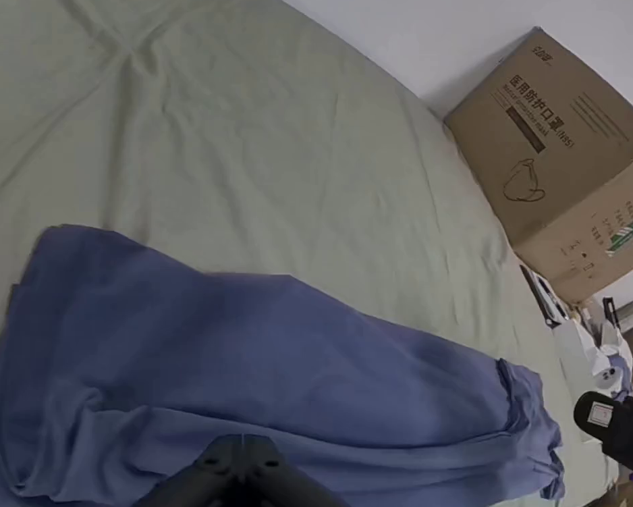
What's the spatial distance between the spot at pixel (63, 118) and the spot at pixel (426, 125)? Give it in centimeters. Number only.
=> 94.2
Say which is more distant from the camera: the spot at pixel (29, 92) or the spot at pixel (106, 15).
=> spot at pixel (106, 15)
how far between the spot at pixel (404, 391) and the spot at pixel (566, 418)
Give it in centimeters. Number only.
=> 56.7
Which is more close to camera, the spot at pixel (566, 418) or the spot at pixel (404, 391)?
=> spot at pixel (404, 391)
